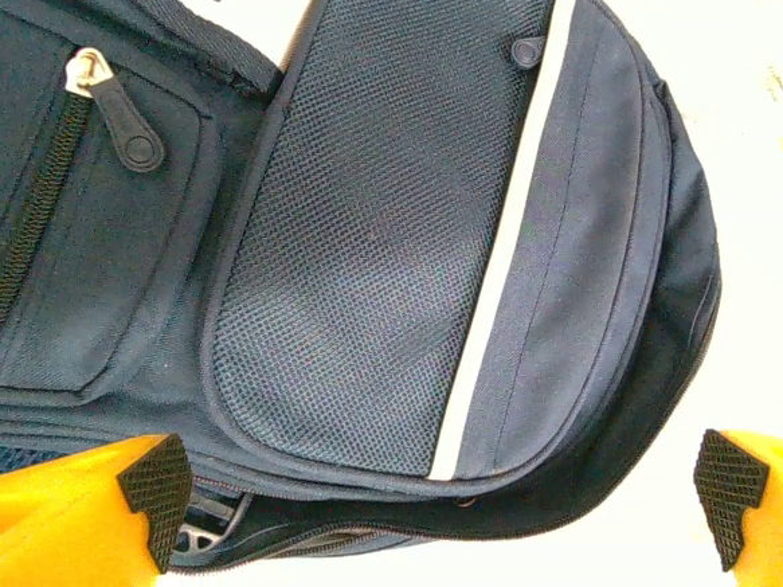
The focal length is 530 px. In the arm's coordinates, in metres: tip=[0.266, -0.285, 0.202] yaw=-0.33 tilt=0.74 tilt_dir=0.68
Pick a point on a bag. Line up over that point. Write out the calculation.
Bag: pixel (404, 277)
Where the gripper would land: (314, 404)
Offset right in the image ~ 0.033 m
Offset up in the image ~ 0.046 m
Image right, in the arm's axes = (cos(yaw), sin(yaw)) = (cos(-0.33), sin(-0.33)) = (0.946, -0.324)
Image up, in the arm's axes = (-sin(yaw), cos(yaw)) = (0.324, 0.946)
Move = offset right * image right + offset up * image up = 0.033 * (0.946, -0.324) + 0.046 * (0.324, 0.946) = (0.046, 0.033) m
Target = tip + move = (0.266, -0.285) + (0.046, 0.033) = (0.312, -0.252) m
Length of the move = sqrt(0.046**2 + 0.033**2) = 0.057 m
Lined up before moving (within 0.02 m)? 0.057 >= 0.02, so no
